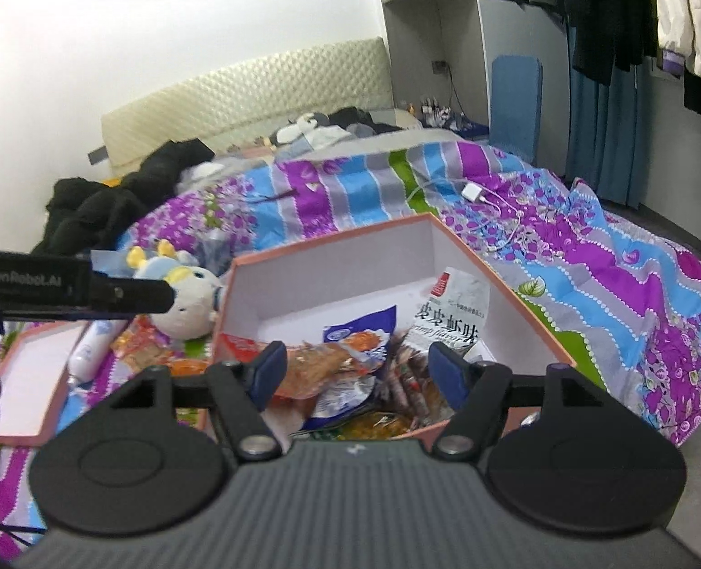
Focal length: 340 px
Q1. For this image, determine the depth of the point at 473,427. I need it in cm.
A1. 6.3 cm.

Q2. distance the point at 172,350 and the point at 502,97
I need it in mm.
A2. 1864 mm.

